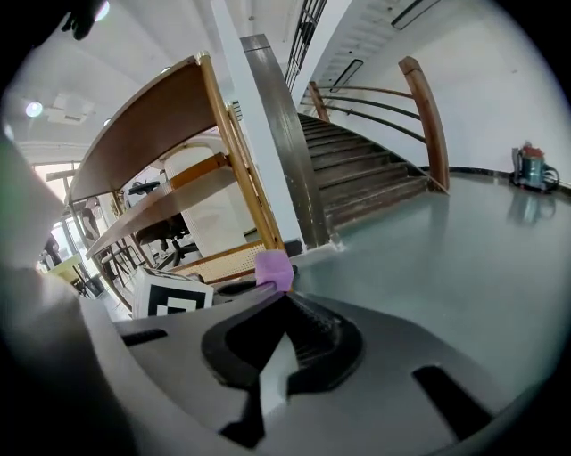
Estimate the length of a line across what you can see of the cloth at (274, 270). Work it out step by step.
Physical size ~ 6.7 cm
Opposite edges: (255, 270), (293, 270)
Size in the image = 293 - 255 = 38 px
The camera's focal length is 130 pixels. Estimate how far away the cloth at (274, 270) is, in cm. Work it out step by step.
Depth = focal length * physical size / size in the image = 130 * 6.7 / 38 = 22.9 cm
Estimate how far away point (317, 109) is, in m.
2.156
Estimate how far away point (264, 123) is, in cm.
50.4
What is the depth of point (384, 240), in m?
0.564
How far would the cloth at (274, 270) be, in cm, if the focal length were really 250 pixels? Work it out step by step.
Depth = focal length * physical size / size in the image = 250 * 6.7 / 38 = 44.1 cm
